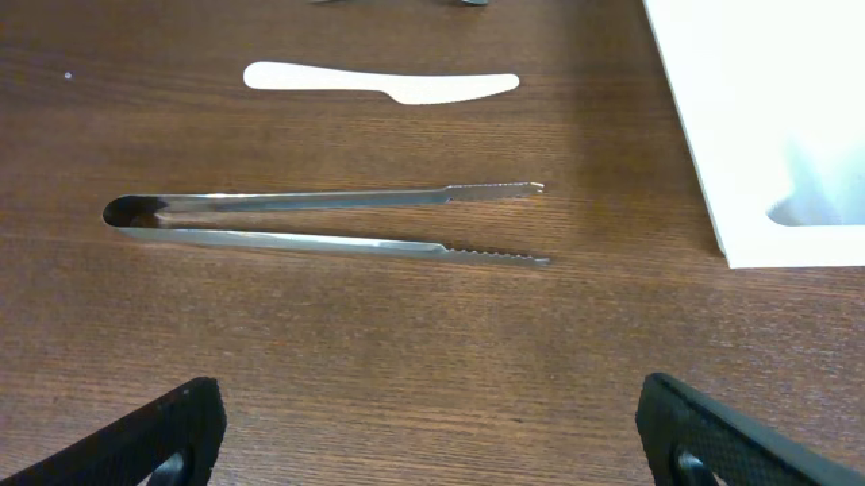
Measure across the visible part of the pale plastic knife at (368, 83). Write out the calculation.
Physical size: about 16.9 cm
Edge pixels: (243, 77), (501, 91)
Size in the image = sqrt((501 - 243)^2 + (91 - 77)^2) = 258 px
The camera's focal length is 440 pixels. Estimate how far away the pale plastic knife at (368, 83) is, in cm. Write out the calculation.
Distance from the camera = focal length * physical size / size in the image = 440 * 16.9 / 258 = 28.8 cm
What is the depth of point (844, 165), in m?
0.212
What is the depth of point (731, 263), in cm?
15.4
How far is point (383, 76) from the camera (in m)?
0.275
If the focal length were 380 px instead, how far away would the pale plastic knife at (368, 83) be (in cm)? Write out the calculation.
Distance from the camera = focal length * physical size / size in the image = 380 * 16.9 / 258 = 24.9 cm
